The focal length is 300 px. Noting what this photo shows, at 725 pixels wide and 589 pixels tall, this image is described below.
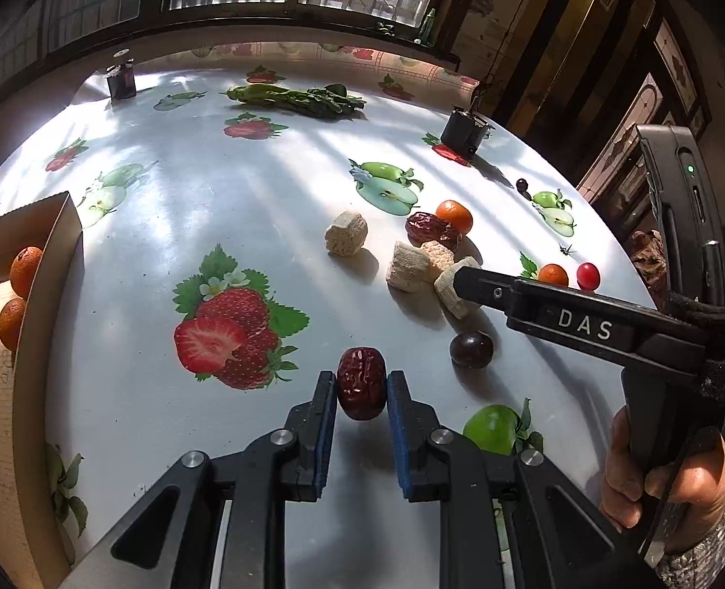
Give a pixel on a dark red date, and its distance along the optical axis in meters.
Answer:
(362, 383), 0.112 meters

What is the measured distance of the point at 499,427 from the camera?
15.0 cm

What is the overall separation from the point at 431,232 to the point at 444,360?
93 mm

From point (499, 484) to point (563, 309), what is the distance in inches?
2.57

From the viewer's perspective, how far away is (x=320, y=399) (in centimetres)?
9.9

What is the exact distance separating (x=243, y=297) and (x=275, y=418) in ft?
0.231

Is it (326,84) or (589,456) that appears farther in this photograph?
(326,84)

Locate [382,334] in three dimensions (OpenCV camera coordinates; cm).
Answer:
(1.2, 2.3, 16.8)

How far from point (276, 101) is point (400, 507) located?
445 millimetres

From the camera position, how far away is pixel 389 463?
12.5 centimetres

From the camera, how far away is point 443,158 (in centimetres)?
34.7

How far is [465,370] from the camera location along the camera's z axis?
6.61 inches

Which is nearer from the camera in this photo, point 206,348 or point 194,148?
point 206,348

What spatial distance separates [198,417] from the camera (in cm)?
11.4

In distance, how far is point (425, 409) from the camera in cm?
9.4

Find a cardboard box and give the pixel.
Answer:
(50, 247)

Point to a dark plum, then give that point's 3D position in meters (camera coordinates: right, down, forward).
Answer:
(471, 348), at (0.060, 0.030, 0.155)

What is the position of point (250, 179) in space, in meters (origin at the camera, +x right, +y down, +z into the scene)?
(-0.093, -0.096, 0.222)

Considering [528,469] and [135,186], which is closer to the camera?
[528,469]

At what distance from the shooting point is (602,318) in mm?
76
